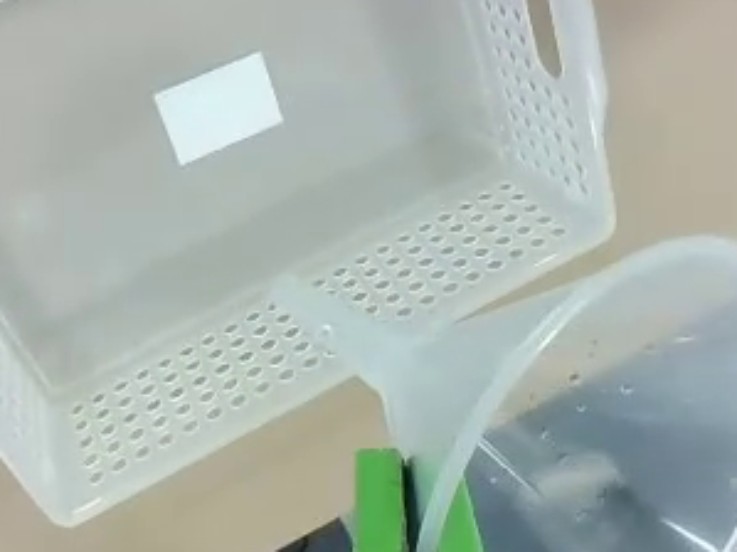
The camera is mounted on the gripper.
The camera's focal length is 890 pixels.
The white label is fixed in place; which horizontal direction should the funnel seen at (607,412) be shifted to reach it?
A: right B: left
B: left
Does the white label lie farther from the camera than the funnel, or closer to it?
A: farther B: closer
A: farther
